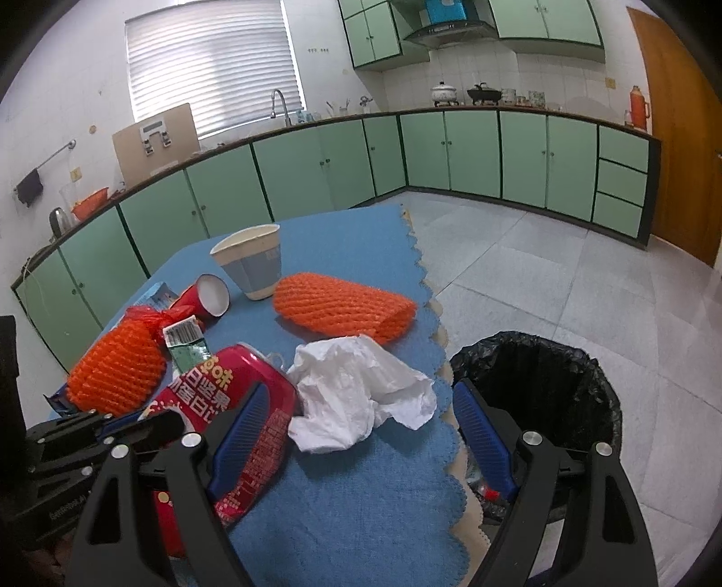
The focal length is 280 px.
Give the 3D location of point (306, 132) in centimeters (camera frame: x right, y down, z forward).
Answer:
(-37.0, -117.7, 155.9)

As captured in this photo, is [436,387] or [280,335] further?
[280,335]

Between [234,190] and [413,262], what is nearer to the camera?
[413,262]

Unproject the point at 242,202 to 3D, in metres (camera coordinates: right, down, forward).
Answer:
(-0.732, -0.645, 1.503)

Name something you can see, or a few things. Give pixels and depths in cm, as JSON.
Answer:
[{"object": "black-lined bin", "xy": [542, 398], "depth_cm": 44.3}, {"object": "tissue", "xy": [361, 398], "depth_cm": 15.0}]

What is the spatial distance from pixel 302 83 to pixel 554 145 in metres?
2.114

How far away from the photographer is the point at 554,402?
1.364ft

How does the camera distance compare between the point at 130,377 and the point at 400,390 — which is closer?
the point at 400,390

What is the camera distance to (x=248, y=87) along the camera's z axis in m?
1.565

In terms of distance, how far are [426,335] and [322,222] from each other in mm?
345

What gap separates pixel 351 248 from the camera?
370 millimetres

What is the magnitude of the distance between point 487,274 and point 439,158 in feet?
4.506

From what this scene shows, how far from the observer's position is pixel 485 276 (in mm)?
1167

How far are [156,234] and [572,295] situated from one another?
6.927 feet

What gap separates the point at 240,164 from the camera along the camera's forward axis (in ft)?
4.552

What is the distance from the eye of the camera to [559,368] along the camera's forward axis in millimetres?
407

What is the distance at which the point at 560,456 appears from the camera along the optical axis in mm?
66

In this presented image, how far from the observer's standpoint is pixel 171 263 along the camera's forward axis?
0.522 m
